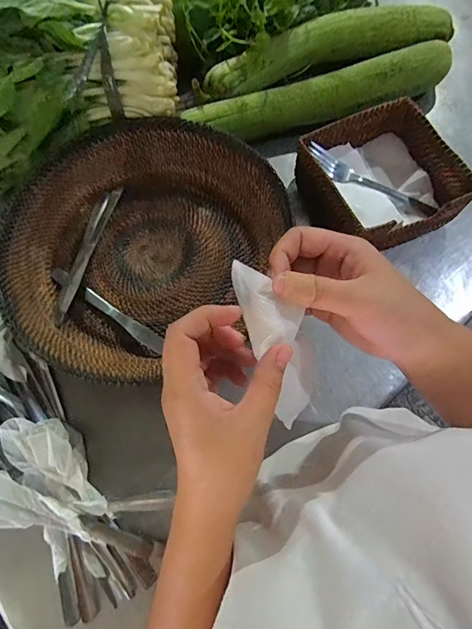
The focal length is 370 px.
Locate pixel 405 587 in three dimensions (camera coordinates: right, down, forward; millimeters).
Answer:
(76, 122, 166)

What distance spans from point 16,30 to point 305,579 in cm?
57.4

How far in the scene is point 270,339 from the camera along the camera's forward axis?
23.8 centimetres

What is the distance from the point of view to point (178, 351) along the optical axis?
0.21 m

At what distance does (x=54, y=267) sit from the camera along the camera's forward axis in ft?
1.47

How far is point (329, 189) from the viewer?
0.43 meters

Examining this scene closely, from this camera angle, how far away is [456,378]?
0.835 ft

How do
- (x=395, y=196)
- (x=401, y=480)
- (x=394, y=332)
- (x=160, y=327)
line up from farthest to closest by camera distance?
(x=395, y=196) > (x=160, y=327) > (x=394, y=332) > (x=401, y=480)

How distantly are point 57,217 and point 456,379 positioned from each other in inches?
17.94

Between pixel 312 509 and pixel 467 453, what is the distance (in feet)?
0.30

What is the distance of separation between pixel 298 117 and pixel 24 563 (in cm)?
61.5

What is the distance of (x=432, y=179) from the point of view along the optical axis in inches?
18.72

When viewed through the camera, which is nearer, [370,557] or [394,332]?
[370,557]

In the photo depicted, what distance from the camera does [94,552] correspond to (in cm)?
33.9

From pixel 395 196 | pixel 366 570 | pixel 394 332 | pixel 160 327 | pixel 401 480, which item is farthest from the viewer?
pixel 395 196

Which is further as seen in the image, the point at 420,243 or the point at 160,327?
the point at 420,243

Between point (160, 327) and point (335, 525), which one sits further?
point (160, 327)

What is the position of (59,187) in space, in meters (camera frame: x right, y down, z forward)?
(-0.218, -0.156, 0.460)

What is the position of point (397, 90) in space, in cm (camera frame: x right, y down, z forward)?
(21.6, -30.0, 51.8)

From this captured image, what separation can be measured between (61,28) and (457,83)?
0.53 metres

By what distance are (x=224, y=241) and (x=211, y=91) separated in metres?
0.22

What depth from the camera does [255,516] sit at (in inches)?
10.74

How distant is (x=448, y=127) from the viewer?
21.68 inches
